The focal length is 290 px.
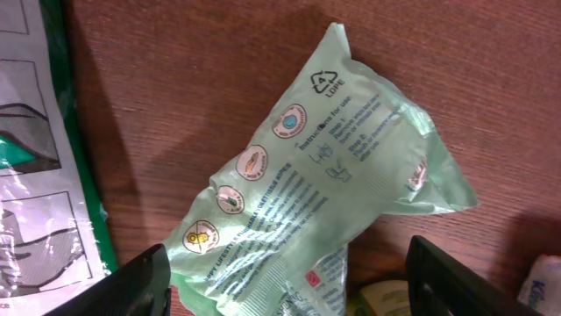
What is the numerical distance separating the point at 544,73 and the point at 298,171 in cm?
13.0

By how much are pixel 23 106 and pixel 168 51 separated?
55 mm

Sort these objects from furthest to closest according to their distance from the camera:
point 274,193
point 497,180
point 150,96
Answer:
point 497,180
point 150,96
point 274,193

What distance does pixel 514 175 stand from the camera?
0.454 ft

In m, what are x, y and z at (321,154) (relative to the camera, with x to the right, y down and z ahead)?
(0.012, -0.001, 0.088)

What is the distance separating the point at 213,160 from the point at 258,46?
0.05 meters

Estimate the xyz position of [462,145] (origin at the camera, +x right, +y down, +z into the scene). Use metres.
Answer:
(0.085, -0.006, 0.133)

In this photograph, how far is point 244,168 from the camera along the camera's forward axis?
0.09 m

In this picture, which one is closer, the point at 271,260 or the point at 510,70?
the point at 271,260

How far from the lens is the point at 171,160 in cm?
12.3

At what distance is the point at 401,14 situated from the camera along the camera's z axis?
11.9cm

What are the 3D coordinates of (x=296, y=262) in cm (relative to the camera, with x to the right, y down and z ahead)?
(0.5, 3.4, 9.4)

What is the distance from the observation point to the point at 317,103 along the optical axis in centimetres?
8.9

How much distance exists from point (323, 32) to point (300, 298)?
0.10 m

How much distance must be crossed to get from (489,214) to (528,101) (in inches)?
2.23

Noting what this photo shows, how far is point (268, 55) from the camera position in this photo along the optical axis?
0.12 metres

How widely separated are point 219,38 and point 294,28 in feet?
0.10

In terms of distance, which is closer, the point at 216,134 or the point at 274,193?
the point at 274,193

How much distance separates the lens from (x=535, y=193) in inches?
5.57

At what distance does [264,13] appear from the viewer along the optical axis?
115 mm

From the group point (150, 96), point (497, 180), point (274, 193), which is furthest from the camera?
point (497, 180)

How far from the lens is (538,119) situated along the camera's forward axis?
13.4cm
